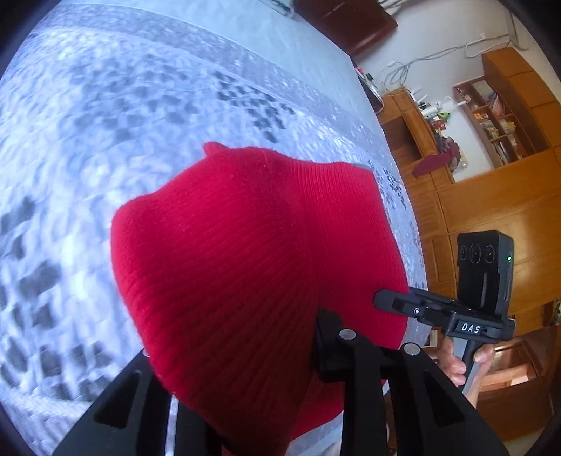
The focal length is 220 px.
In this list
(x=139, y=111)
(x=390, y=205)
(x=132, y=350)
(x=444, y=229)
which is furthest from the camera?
(x=444, y=229)

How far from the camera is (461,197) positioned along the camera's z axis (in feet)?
3.821

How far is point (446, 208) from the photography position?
1257mm

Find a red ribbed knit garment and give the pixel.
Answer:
(245,263)

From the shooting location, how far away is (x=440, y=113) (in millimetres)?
1481

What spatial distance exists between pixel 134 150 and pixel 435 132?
7.577 ft

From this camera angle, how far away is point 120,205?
0.479ft

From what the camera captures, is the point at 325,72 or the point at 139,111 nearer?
the point at 139,111

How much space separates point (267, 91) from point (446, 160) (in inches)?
64.24

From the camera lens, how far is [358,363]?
0.202 feet

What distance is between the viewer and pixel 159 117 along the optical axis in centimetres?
19.1

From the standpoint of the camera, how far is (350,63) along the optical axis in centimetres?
103.8

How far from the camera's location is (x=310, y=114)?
41.9 centimetres

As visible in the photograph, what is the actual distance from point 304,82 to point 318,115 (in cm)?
13.1

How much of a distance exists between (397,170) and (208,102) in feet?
2.623

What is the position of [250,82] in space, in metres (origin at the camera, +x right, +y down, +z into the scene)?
(-0.055, -0.290, 0.322)

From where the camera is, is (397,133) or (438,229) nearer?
(438,229)

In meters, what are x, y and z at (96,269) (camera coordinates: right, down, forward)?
(-0.140, 0.023, 0.120)

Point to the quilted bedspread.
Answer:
[105,123]
